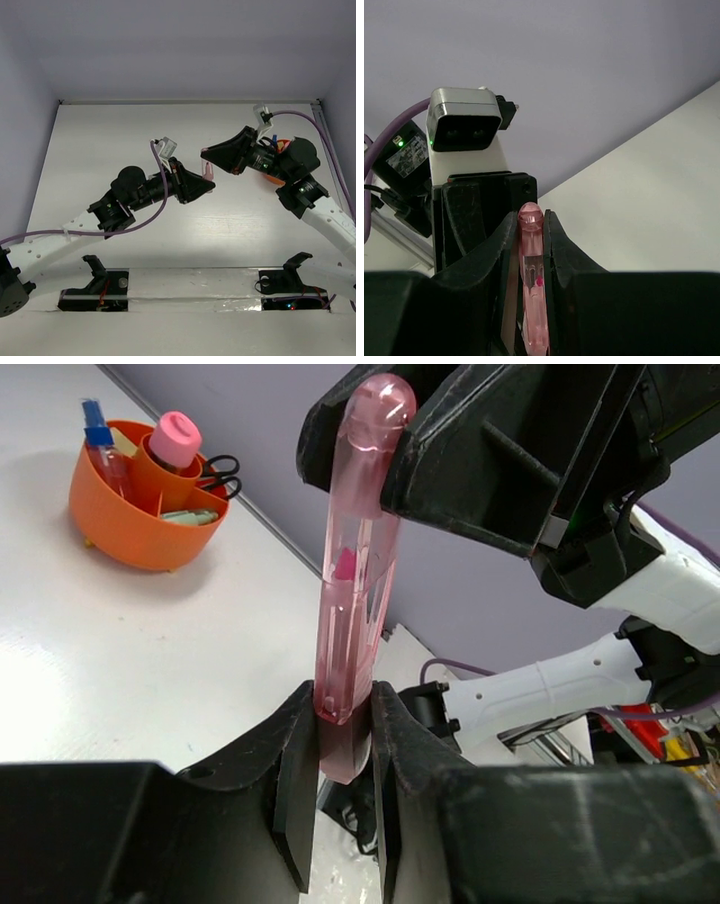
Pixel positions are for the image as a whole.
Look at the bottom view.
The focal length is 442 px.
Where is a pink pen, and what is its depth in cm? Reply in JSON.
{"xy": [356, 577], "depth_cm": 10.0}
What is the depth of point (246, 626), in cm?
55.2
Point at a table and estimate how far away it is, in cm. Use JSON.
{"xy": [136, 658], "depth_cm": 43.4}
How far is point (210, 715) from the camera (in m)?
0.45
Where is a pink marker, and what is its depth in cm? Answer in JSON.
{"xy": [176, 440], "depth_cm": 41.4}
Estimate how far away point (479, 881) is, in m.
0.03
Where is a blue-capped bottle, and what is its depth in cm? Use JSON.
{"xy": [95, 421], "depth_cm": 40.1}
